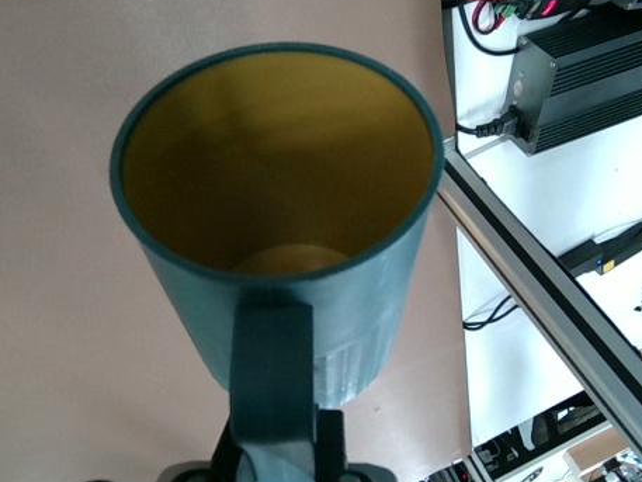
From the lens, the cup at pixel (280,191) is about 17.8 centimeters away.
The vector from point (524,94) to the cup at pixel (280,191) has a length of 47.2 centimeters.
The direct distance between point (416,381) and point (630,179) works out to 51.3 centimeters.
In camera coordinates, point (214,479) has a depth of 11.8 centimeters.
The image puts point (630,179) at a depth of 83.2 centimeters.
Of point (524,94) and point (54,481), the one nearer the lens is point (524,94).
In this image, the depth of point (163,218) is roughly 14.8 centimeters.
